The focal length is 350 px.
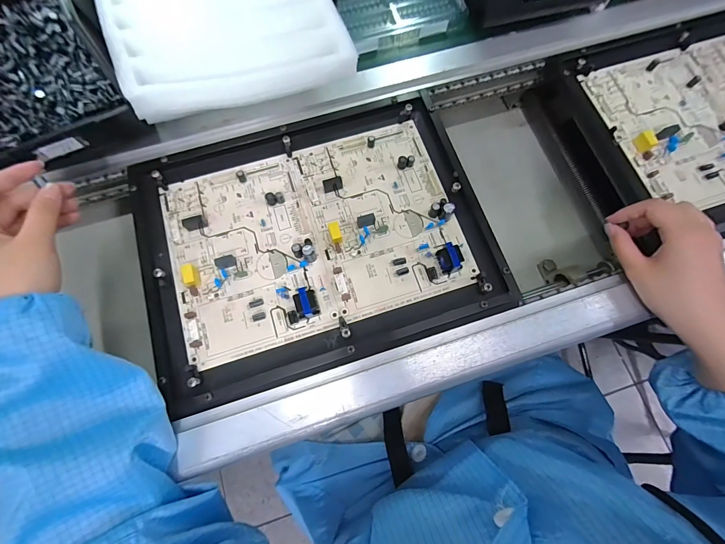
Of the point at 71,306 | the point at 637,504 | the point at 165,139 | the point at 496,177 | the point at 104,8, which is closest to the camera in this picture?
the point at 637,504

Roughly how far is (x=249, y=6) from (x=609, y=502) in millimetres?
513

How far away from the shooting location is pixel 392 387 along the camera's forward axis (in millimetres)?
310

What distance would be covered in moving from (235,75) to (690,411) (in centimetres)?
49.7

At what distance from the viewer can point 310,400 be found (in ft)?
1.007

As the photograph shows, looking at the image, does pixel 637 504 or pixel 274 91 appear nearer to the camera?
pixel 637 504

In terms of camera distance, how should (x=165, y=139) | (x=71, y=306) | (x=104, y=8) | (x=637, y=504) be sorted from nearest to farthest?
(x=637, y=504), (x=71, y=306), (x=104, y=8), (x=165, y=139)

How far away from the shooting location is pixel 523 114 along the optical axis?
0.528 metres

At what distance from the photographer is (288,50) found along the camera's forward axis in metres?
0.331

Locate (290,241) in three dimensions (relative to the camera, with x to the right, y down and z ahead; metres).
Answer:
(-0.074, -0.031, 0.359)

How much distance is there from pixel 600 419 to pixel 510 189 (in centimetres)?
32.5

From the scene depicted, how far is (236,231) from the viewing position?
1.186 ft

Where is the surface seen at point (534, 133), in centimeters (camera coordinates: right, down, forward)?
(25.7, -20.6, 52.2)

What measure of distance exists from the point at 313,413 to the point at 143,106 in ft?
0.995

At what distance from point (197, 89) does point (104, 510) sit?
338 mm

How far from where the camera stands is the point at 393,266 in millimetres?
351

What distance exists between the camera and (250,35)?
0.340 metres

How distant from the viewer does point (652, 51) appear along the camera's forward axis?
1.404ft

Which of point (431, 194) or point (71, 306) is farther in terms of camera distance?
point (431, 194)

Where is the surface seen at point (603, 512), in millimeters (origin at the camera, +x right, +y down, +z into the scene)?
(156, 156, 226)

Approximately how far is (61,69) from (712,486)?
74.1 centimetres

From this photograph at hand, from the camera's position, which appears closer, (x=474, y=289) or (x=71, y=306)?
(x=71, y=306)

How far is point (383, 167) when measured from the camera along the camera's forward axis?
38.4 centimetres
